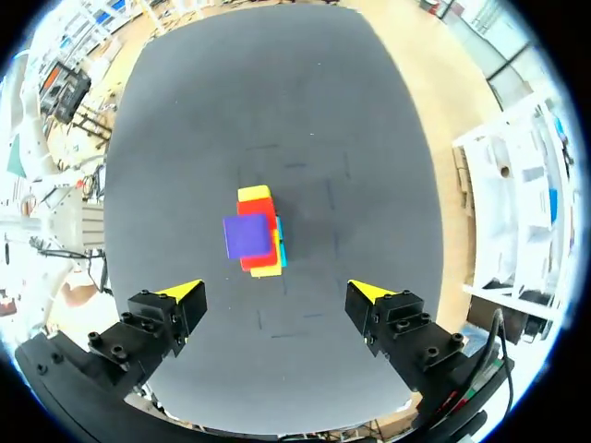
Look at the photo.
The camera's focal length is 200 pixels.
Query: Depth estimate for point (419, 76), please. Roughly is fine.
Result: approximately 292 mm
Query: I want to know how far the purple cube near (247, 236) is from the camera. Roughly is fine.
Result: approximately 139 mm
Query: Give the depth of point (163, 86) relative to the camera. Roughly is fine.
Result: approximately 306 mm
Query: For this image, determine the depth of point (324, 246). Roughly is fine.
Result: approximately 278 mm
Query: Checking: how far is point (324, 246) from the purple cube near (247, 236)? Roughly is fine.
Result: approximately 166 mm
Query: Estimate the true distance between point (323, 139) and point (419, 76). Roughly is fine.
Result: approximately 346 mm
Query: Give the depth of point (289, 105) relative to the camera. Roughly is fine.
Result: approximately 290 mm
